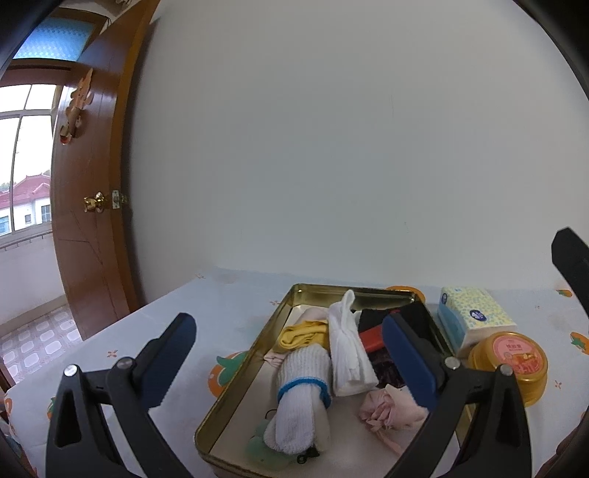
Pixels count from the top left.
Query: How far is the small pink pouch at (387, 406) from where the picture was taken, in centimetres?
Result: roughly 12.8cm
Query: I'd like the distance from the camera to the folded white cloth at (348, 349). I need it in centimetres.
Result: roughly 18.8cm
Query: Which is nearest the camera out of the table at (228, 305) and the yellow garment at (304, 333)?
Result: the yellow garment
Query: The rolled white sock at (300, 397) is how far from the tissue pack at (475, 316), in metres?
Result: roughly 0.242m
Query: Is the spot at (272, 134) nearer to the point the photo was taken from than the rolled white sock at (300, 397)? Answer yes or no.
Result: no
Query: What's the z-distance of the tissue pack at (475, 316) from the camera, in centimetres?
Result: roughly 20.6cm
